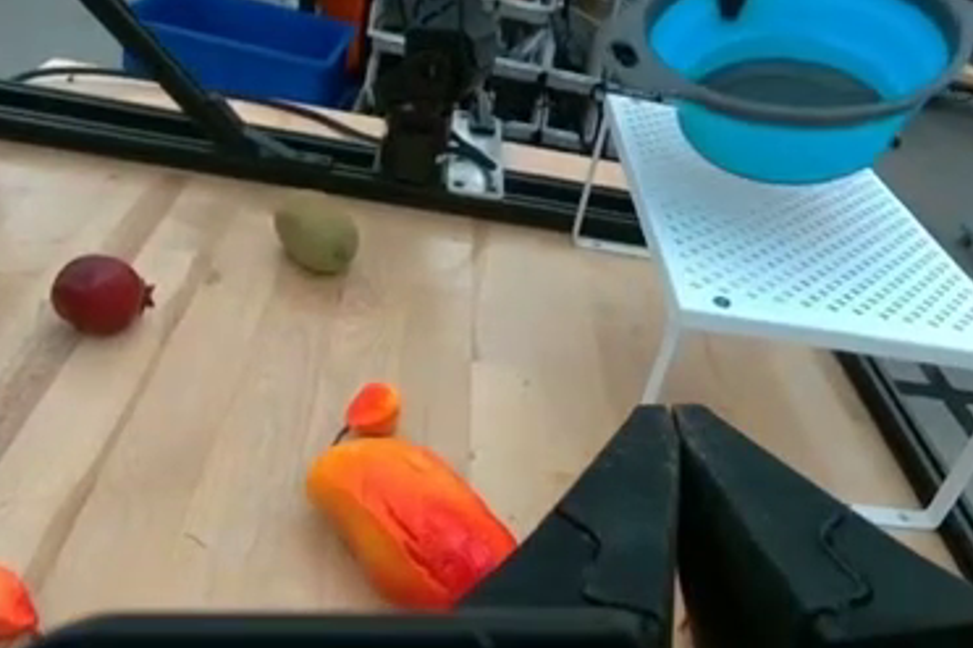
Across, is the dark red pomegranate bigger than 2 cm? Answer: Yep
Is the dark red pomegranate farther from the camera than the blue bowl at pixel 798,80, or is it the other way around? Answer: The blue bowl
